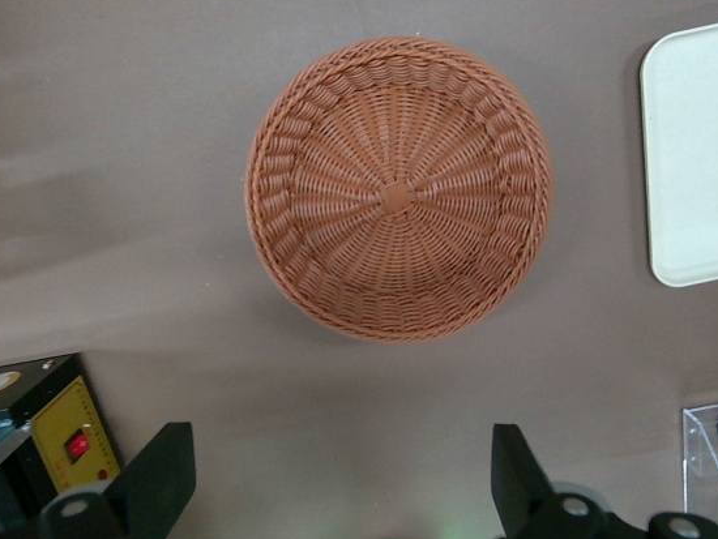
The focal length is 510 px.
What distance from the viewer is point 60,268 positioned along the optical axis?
570 mm

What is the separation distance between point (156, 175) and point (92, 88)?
10.1cm

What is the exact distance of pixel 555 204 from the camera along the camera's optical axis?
1.743 ft

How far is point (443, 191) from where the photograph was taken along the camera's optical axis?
20.50 inches

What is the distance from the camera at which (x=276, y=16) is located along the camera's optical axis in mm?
488

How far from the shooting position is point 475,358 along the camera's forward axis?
58.7cm

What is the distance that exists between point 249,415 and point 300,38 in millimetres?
427

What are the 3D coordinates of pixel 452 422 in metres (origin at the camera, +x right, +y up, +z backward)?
(0.115, -0.187, -0.614)

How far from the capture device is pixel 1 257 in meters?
0.569

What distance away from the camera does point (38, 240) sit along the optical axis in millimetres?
562

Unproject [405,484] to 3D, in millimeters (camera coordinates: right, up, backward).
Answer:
(60, -275, -642)

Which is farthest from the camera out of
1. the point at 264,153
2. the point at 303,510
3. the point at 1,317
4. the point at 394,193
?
the point at 303,510

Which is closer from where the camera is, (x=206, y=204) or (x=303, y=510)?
(x=206, y=204)

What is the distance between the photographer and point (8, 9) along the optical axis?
19.50 inches

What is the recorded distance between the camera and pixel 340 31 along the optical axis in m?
0.489

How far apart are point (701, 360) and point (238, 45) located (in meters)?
0.626

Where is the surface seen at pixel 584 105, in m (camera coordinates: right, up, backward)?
(0.229, 0.167, -0.501)

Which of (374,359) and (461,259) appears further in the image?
(374,359)

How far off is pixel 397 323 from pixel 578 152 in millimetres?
261

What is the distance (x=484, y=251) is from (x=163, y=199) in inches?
13.51

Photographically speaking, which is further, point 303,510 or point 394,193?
point 303,510

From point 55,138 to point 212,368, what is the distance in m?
0.294

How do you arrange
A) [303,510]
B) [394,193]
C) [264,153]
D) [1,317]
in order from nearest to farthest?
[264,153] → [394,193] → [1,317] → [303,510]
